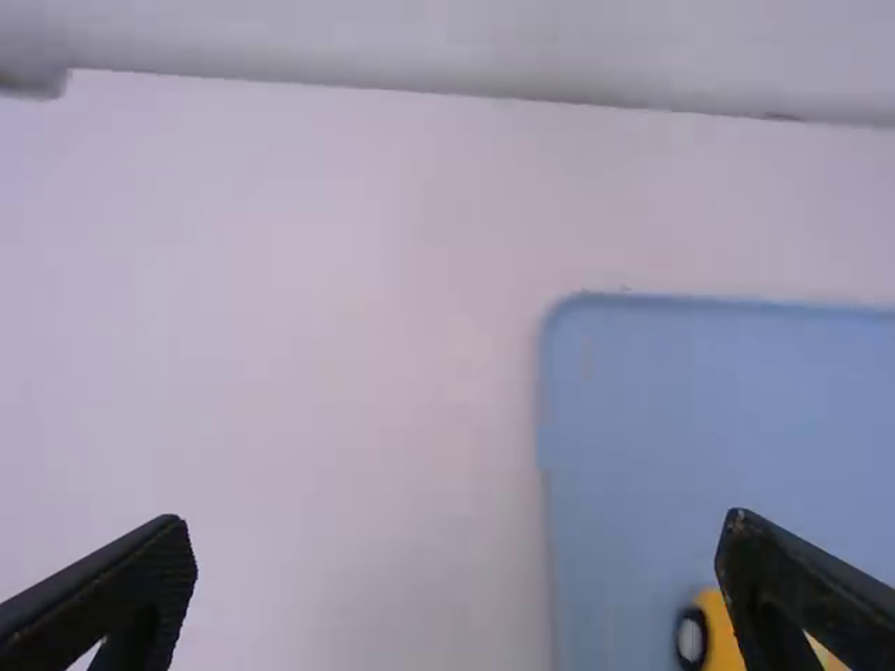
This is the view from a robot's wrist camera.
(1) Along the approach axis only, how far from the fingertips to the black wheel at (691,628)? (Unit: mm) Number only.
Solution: 106
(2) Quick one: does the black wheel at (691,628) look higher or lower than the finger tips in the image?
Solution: lower
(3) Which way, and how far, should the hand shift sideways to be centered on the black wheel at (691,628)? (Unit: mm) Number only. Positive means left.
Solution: -116
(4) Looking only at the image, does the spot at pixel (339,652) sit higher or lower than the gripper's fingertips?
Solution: lower
